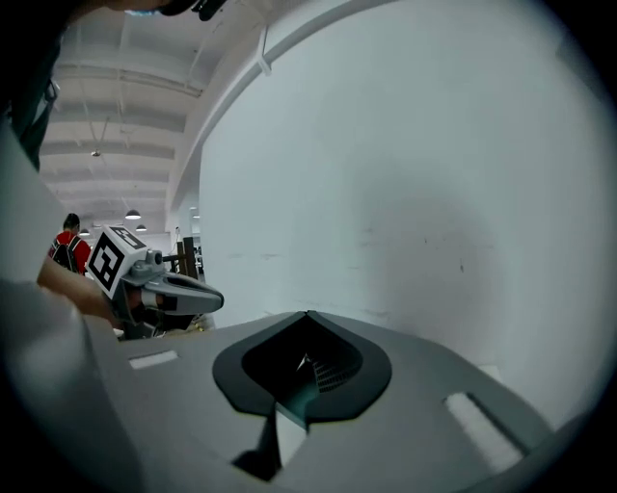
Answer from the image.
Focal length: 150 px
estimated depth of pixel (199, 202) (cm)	108.9
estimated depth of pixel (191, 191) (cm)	211.8
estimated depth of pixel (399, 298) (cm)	28.9
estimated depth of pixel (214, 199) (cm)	84.1
